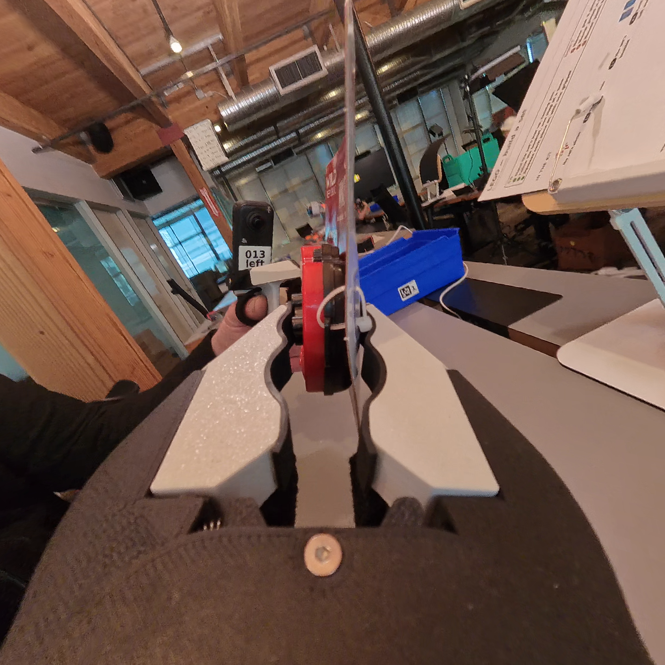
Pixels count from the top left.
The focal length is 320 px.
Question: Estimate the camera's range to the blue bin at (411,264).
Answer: 25.5 inches

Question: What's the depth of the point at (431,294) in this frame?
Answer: 26.8 inches

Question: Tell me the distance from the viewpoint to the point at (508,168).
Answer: 15.1 inches

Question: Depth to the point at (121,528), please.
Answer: 2.2 inches

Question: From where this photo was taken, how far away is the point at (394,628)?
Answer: 1.6 inches

